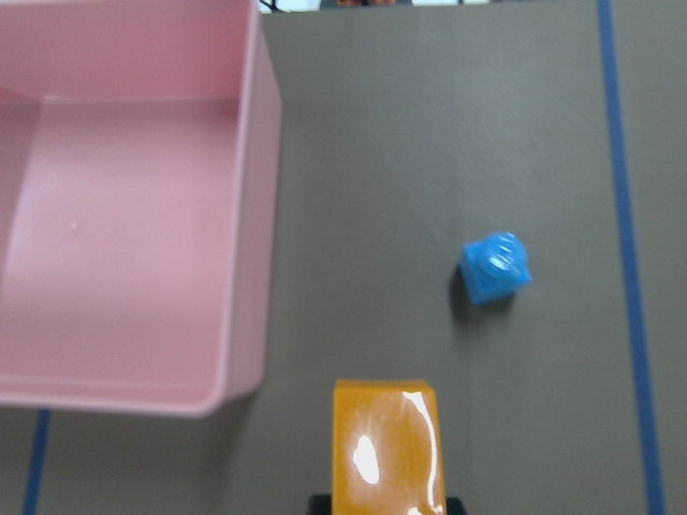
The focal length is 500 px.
(1) Report the depth value at the point at (228, 287).
1) 5.7 inches
2) 3.3 inches
3) 16.3 inches
4) 9.6 inches
Solution: 4
(2) How far is the point at (82, 260) from where the picture was taken?
1) 8.5 inches
2) 14.6 inches
Solution: 2
(3) Checking: how far is the point at (648, 453) from my camera right now?
1) 11.7 inches
2) 24.7 inches
Solution: 1
